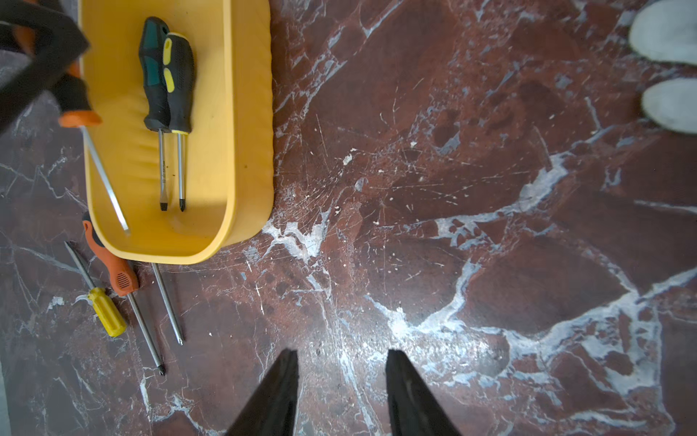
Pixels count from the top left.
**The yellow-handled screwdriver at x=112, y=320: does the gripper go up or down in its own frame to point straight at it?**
Down

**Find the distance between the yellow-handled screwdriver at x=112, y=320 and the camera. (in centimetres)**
About 30 cm

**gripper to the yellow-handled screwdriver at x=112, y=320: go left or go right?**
Left

